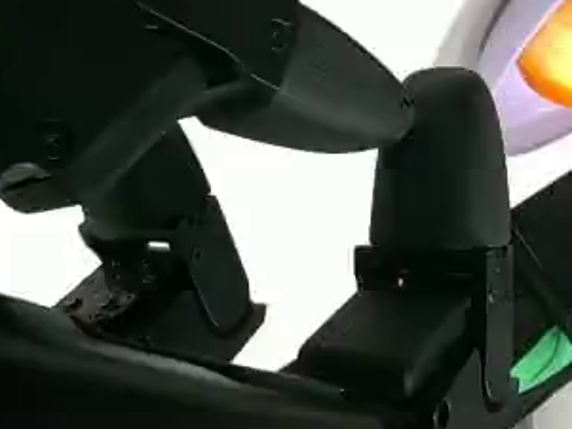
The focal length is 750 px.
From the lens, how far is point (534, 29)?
0.269m

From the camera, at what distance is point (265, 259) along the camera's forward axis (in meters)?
0.399

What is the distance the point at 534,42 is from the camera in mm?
286

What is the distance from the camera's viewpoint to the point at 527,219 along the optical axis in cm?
92.8

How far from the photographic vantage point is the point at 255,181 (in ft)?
1.042

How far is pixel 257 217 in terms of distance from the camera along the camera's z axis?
1.147ft

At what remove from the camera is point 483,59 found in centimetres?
31.0

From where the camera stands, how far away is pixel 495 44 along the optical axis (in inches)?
11.60

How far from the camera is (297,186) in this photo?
34.4 cm

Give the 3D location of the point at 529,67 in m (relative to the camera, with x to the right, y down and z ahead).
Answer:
(0.100, -0.061, 0.299)
